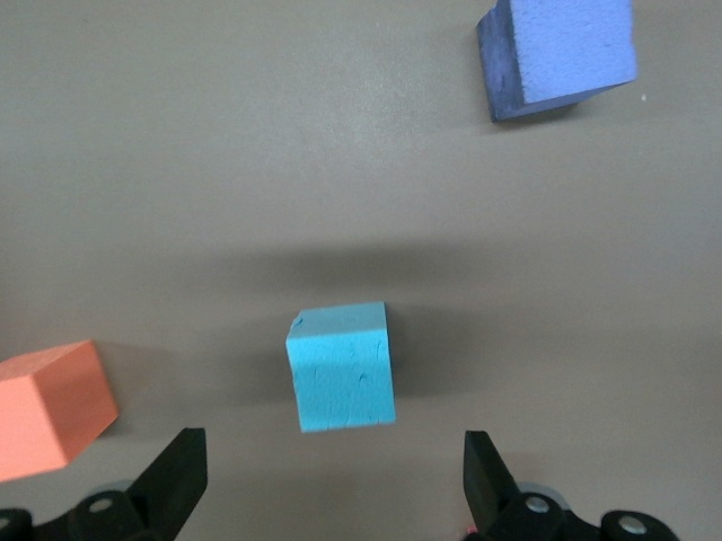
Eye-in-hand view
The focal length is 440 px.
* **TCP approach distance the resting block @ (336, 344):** 9 cm
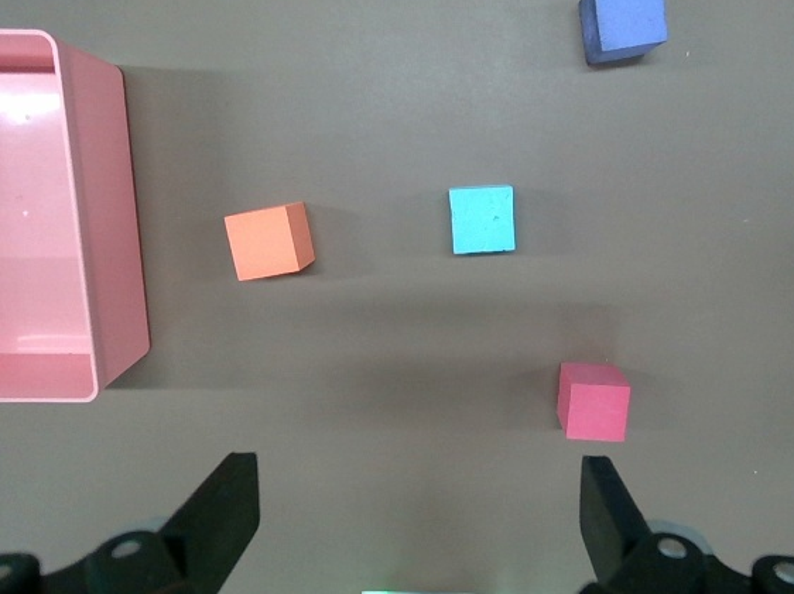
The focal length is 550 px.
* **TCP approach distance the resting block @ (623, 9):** 33 cm
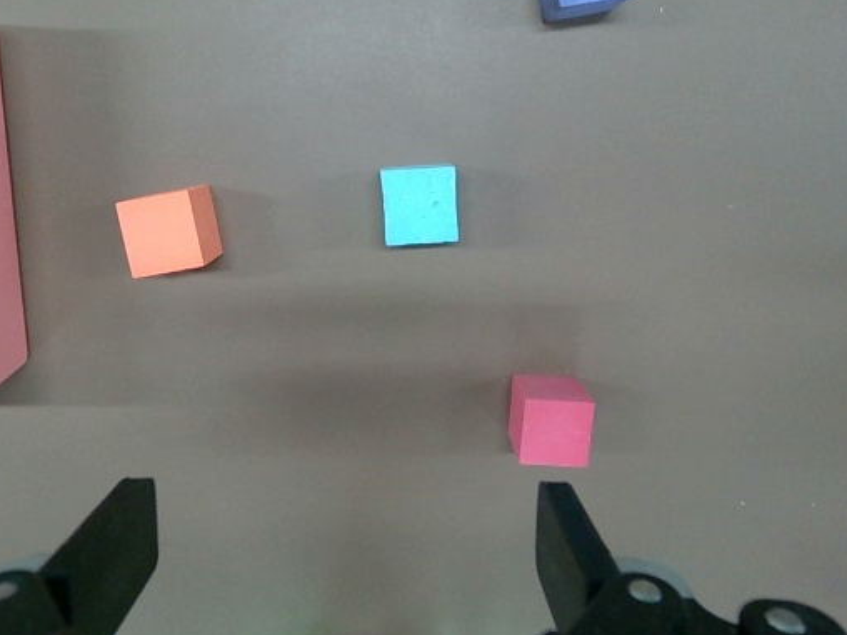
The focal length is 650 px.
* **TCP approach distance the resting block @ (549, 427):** 36 cm
